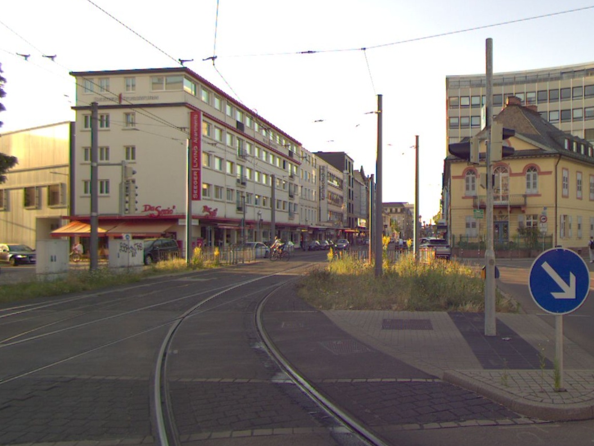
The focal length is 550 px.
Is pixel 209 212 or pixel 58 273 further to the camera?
pixel 209 212

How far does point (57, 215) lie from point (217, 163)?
49.9 feet

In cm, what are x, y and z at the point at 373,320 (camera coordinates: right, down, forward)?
(139, 168, 984)

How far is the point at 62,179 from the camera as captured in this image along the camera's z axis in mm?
53243

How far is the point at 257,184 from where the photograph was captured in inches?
2718

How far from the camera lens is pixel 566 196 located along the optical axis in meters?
49.4

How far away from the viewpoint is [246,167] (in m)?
66.3

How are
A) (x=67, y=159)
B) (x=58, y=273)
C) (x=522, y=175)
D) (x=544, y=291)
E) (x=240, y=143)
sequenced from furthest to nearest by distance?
(x=240, y=143), (x=67, y=159), (x=522, y=175), (x=58, y=273), (x=544, y=291)

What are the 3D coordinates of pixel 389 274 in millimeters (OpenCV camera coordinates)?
(3415, 1819, 20034)

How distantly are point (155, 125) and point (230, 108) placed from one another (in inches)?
499

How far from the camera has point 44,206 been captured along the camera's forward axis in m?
54.7

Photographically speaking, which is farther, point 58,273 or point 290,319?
point 58,273

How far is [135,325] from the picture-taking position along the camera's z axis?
10138mm

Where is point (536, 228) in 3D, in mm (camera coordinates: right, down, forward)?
(19334, 384, 42534)

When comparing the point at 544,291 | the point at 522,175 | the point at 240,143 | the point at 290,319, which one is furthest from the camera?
the point at 240,143

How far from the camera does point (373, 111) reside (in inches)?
769

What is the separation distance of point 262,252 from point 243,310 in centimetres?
3725

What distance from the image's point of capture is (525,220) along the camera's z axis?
161 feet

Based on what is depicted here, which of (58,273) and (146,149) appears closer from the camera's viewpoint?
(58,273)

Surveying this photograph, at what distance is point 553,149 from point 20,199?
5047cm

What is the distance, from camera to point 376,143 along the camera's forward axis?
64.5 ft

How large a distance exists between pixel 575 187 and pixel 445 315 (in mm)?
47256

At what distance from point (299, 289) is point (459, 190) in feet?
128
